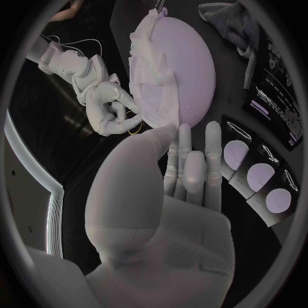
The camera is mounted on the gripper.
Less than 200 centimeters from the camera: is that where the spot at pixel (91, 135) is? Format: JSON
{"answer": true}

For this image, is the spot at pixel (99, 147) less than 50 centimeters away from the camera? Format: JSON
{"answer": false}

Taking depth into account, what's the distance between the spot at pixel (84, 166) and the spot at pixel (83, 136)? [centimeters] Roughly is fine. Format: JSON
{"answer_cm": 36}

